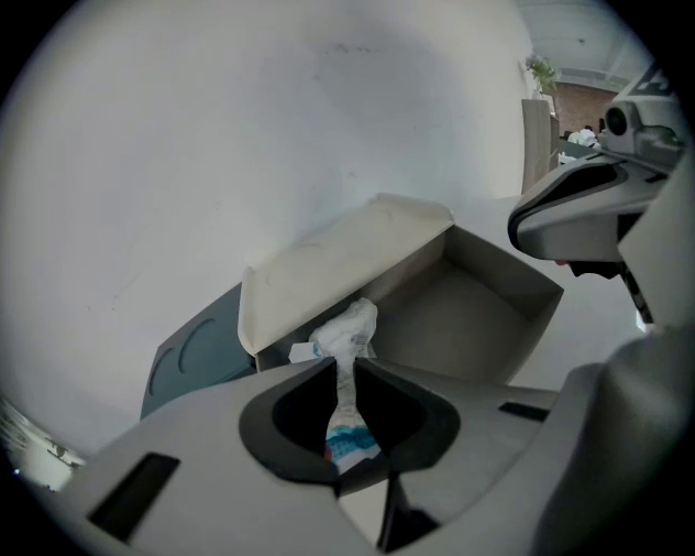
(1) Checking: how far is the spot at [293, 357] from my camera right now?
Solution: 11.9 centimetres from the camera.
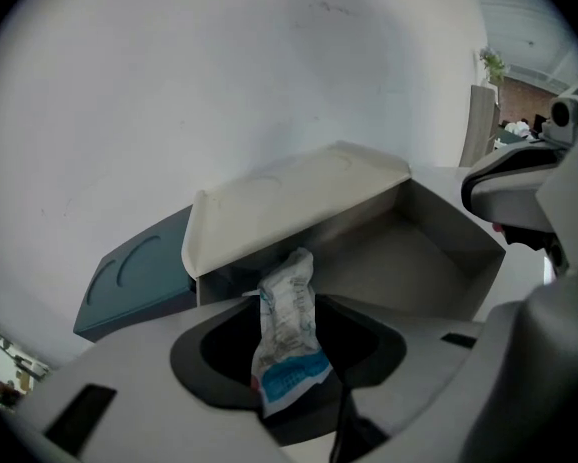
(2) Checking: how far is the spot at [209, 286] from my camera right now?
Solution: 11.6 centimetres from the camera.
